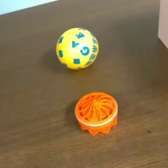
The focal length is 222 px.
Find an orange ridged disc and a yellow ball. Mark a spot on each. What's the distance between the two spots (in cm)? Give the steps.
Orange ridged disc: at (97, 112), depth ≈ 26.1 cm
Yellow ball: at (77, 48), depth ≈ 31.8 cm
Difference in the image plane ≈ 8.7 cm
Depth difference = 31.8 − 26.1 = 5.7 cm
Distance = √(difference in the image plane² + depth difference²) = √(8.7² + 5.7²) = 10.4 cm
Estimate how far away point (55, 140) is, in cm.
27.5
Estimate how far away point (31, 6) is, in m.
0.591
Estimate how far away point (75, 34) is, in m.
0.325
